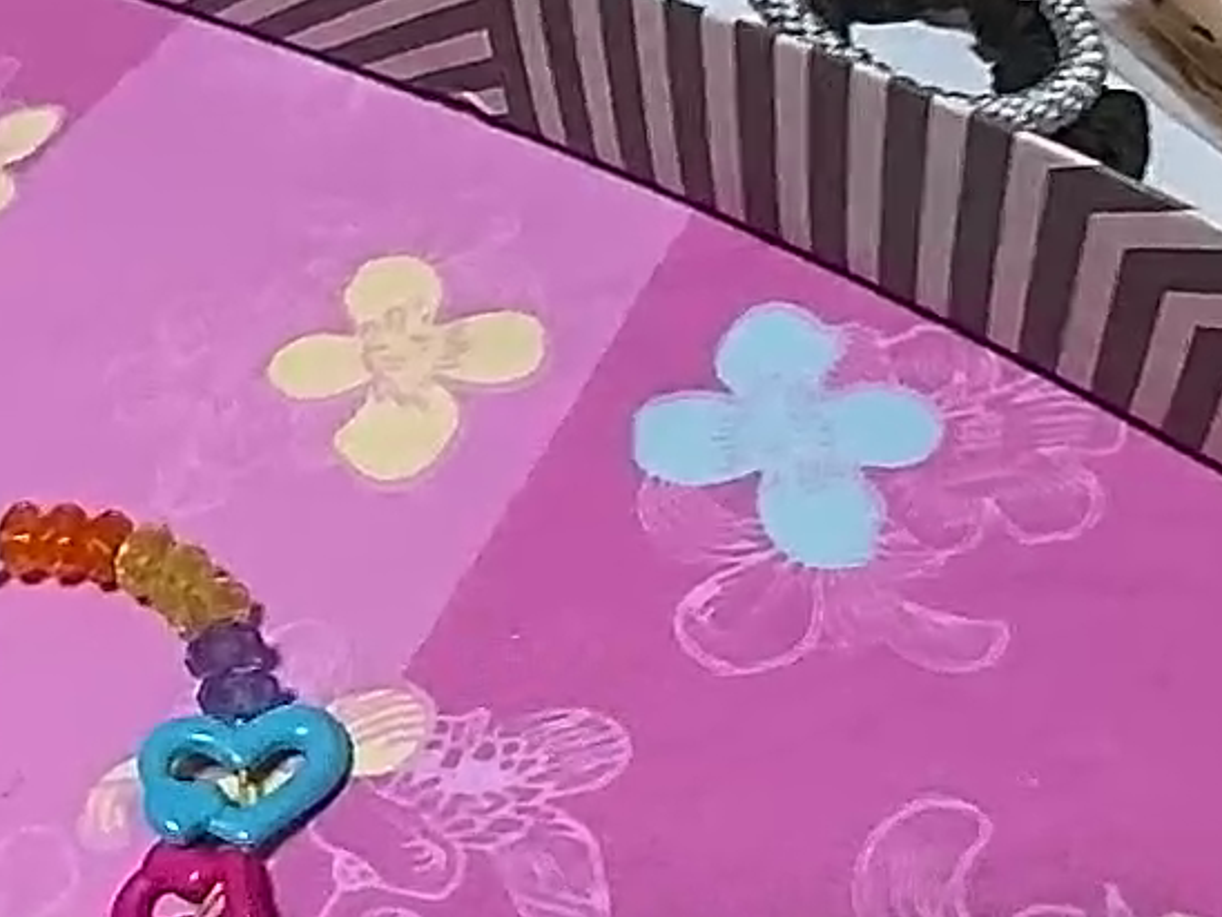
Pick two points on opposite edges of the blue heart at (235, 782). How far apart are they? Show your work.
Physical span: about 2.3 cm
Edge pixels: (144, 795), (350, 766)
Apparent span = sqrt((350 - 144)^2 + (795 - 766)^2) = 208 px
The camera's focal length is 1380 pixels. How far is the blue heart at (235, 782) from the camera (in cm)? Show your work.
Depth = focal length * physical span / apparent span = 1380 * 2.3 / 208 = 15.3 cm
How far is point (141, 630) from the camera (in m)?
0.168
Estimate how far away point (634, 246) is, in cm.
19.2
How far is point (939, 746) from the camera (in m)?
0.142
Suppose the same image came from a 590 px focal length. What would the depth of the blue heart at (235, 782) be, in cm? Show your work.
Depth = focal length * physical span / apparent span = 590 * 2.3 / 208 = 6.5 cm
